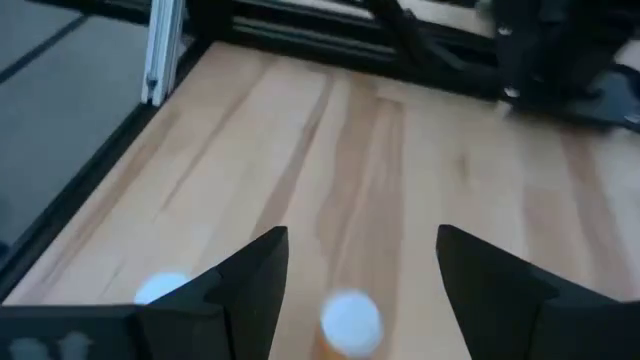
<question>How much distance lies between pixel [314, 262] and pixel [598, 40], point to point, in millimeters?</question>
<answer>291</answer>
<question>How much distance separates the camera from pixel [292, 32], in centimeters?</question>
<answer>34.8</answer>
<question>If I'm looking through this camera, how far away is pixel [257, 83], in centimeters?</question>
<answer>32.5</answer>
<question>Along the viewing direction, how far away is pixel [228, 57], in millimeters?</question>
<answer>344</answer>
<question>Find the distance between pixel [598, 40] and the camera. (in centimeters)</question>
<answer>26.2</answer>
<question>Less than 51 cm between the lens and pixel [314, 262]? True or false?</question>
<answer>True</answer>
